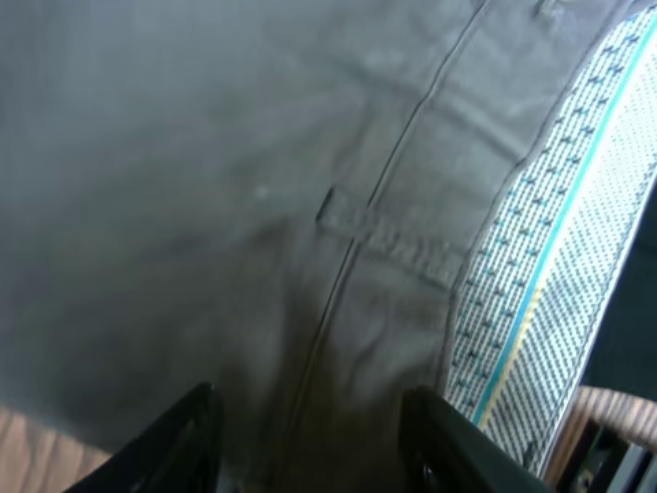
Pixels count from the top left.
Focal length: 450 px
From the look of it, the point at (570, 471) is 195 millimetres from the camera.
The distance between the lens and the point at (394, 63) is 140 millimetres.
For the point at (164, 147) versus the point at (431, 460), the deeper object is the point at (164, 147).
Between the point at (271, 128) and the point at (645, 425), the one lying at greater depth is the point at (645, 425).
